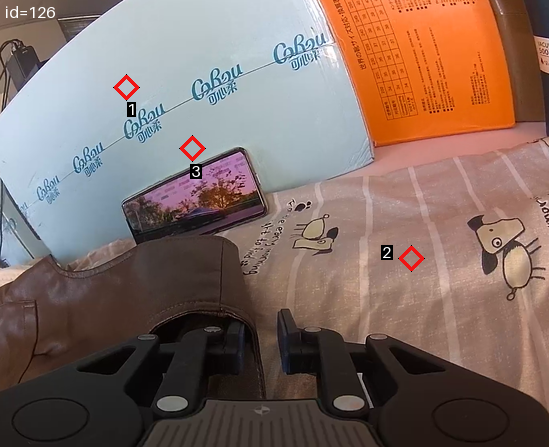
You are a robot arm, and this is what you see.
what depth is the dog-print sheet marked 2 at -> 15.5 cm
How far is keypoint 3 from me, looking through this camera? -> 29.1 cm
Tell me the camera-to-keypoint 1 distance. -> 25.6 cm
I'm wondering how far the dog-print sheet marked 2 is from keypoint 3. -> 23.0 cm
